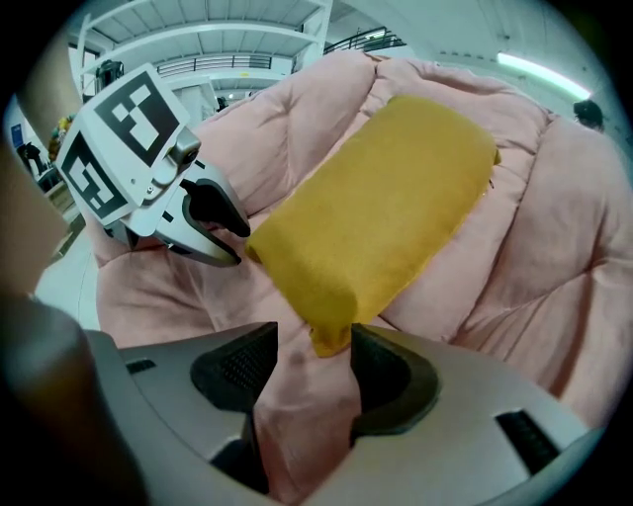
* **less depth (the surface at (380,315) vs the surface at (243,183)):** The surface at (380,315).
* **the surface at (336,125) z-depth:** 9.9 inches.
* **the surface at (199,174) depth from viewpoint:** 4.8 inches.
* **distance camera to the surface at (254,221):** 10.1 inches.
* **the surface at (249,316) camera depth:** 6.8 inches.
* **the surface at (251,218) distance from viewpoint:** 10.2 inches.
